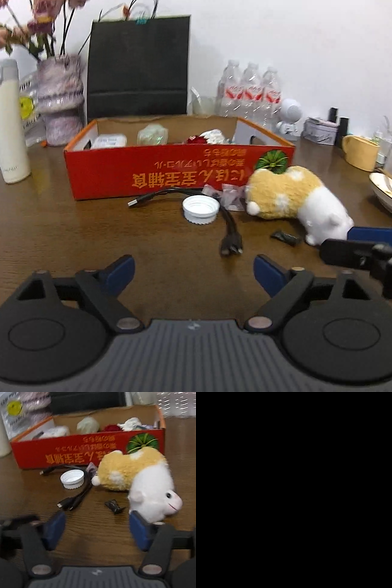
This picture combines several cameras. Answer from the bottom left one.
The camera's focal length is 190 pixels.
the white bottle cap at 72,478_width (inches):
1.5
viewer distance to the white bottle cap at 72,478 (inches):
12.2
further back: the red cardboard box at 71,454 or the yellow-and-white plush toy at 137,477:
red cardboard box
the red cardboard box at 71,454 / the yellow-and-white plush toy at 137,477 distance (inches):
6.5
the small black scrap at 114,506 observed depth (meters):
0.244
